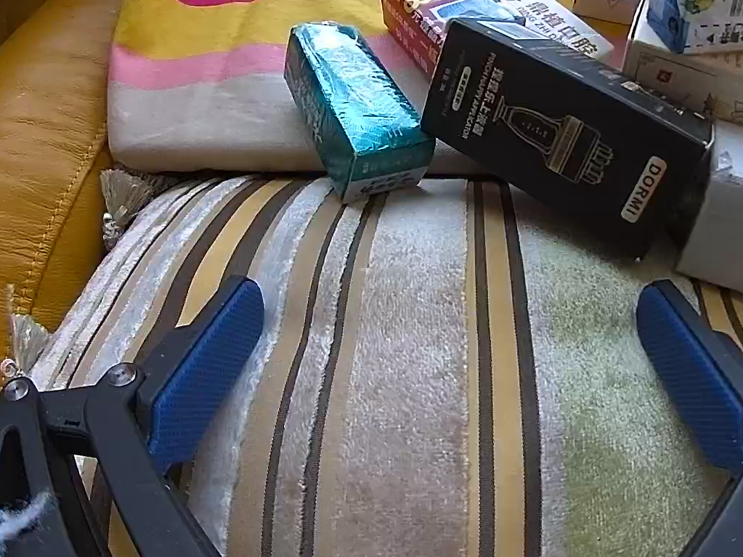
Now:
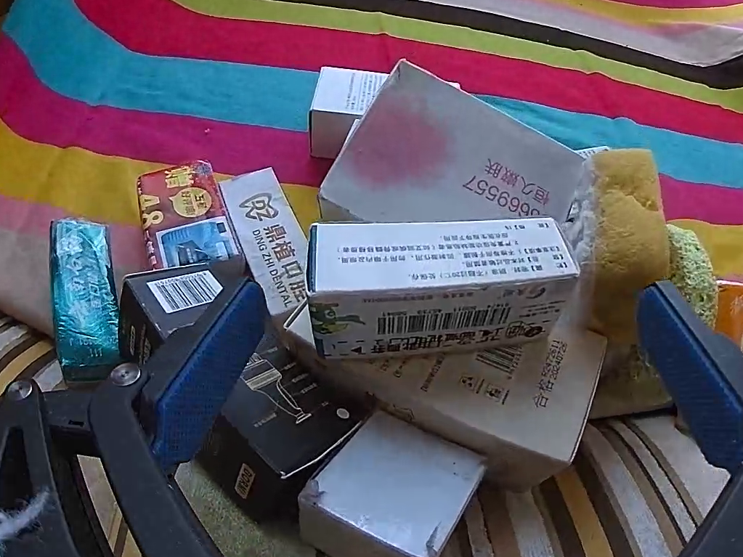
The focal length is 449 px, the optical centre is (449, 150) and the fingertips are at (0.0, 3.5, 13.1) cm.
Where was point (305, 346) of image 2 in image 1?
[652, 56]
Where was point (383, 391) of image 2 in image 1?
[726, 88]
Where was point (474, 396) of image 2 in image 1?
out of view
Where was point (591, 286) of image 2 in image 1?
out of view
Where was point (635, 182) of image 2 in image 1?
out of view
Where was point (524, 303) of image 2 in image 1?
out of view
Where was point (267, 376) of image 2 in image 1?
[631, 84]
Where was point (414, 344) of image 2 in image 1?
out of view
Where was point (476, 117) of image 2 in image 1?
out of view
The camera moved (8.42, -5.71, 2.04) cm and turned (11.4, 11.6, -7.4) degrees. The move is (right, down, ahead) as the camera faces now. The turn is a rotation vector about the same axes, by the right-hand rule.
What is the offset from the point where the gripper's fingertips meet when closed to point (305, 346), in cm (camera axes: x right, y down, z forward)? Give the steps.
Match in image 1: (652, 56)
Lens distortion: too large to triangulate
Depth by eye ≈ 12.5 cm
Right of the camera ≈ -4.5 cm
Down from the camera ≈ 6.1 cm
From the fingertips = (right, down, depth) − fingertips = (-4.5, 6.1, 12.5) − (0.0, 3.5, 13.1) = (-4.5, 2.6, -0.6) cm
Between the fingers? no
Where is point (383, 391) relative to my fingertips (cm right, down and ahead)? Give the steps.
Match in image 1: (726, 88)
Lens distortion: too large to triangulate
Depth by eye ≈ 12.0 cm
Right of the camera ≈ -2.0 cm
Down from the camera ≈ 7.2 cm
From the fingertips = (right, down, depth) − fingertips = (-2.0, 7.2, 12.0) − (0.0, 3.5, 13.1) = (-2.0, 3.7, -1.1) cm
Between the fingers? no
